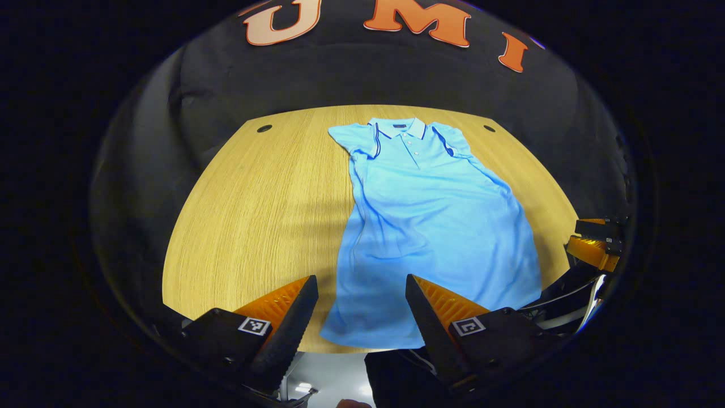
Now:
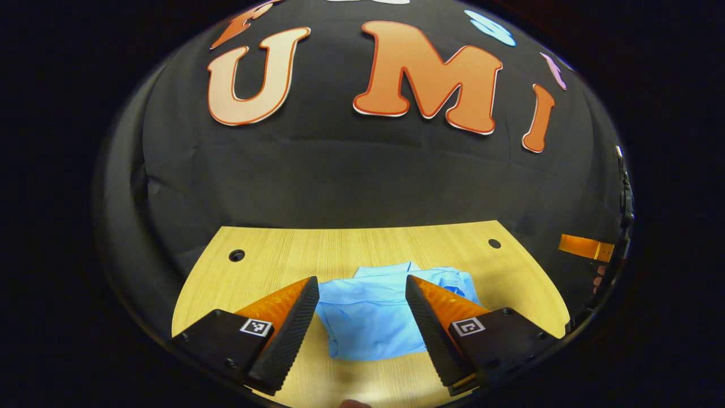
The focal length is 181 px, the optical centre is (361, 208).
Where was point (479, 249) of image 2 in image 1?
[474, 132]
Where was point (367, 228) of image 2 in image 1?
[377, 110]
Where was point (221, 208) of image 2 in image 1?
[249, 105]
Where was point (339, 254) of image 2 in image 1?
[354, 122]
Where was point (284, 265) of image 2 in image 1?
[308, 130]
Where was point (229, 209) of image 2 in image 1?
[259, 103]
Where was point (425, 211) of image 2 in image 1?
[423, 97]
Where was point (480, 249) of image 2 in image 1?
[474, 132]
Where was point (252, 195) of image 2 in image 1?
[282, 86]
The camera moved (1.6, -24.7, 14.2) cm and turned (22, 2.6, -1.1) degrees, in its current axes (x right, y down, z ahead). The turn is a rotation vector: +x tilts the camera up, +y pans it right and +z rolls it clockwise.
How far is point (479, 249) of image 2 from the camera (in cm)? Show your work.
In image 1: (474, 132)
Lens distortion: too large to triangulate
Depth by eye ≈ 50.1 cm
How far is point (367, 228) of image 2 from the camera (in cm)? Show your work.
In image 1: (377, 110)
Lens distortion: too large to triangulate
Depth by eye ≈ 58.7 cm
